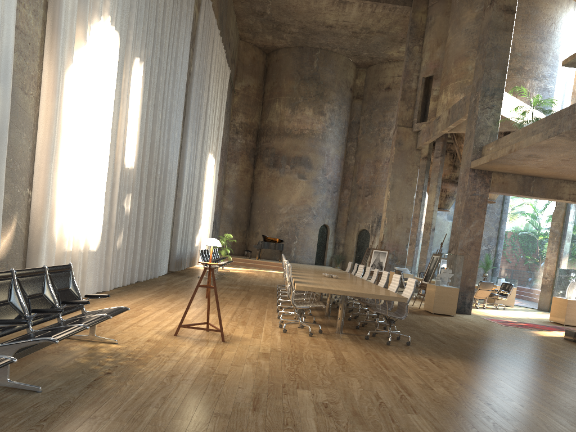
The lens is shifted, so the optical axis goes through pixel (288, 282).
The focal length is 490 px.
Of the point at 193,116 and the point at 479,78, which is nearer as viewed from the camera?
the point at 479,78

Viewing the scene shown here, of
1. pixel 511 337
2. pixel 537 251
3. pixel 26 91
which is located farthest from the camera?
pixel 537 251

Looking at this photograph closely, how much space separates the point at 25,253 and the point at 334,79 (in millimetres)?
23102

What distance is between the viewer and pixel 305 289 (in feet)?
22.9

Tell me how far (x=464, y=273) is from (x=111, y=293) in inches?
354

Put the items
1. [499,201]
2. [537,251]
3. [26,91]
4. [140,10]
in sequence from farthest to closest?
[537,251], [499,201], [140,10], [26,91]

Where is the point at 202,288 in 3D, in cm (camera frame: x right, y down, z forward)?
(-208, 15, 1196)

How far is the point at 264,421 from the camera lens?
12.0ft

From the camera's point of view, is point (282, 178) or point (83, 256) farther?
point (282, 178)

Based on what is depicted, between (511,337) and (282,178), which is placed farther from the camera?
(282,178)

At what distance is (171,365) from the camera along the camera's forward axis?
16.0ft

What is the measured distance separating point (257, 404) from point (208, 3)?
14.9m

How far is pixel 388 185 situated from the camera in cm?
2009

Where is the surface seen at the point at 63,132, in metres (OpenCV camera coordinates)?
(-2.96, -1.99, 6.54)

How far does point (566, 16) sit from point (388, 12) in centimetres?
766

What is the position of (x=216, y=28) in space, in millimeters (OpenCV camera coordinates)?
(-2504, -8863, 17258)

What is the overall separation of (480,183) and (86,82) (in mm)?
9935

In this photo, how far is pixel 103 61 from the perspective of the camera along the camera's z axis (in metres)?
7.58

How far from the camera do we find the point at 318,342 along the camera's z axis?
6924mm

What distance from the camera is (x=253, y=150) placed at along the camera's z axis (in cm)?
2751

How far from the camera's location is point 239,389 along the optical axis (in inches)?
172

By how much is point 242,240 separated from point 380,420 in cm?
2427

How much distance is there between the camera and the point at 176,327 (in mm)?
6848
